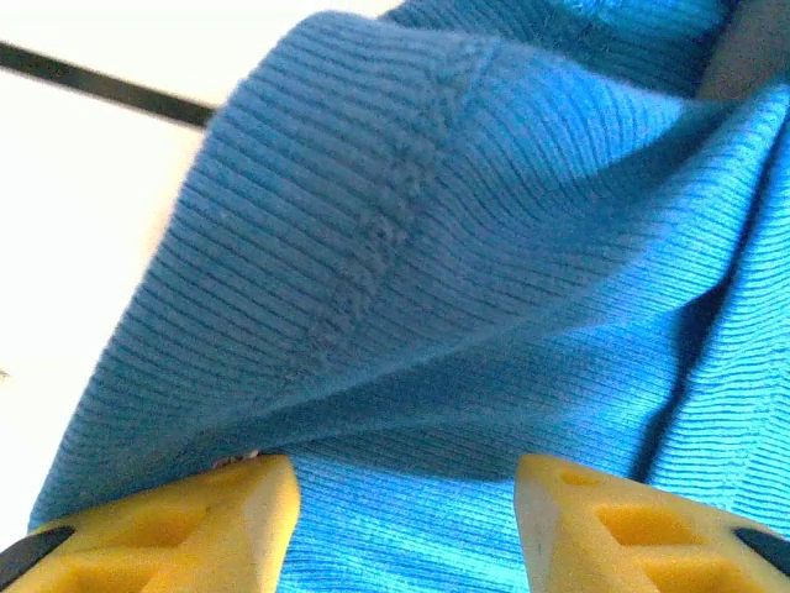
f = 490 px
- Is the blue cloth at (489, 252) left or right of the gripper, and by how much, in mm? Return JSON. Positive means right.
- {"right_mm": 13}
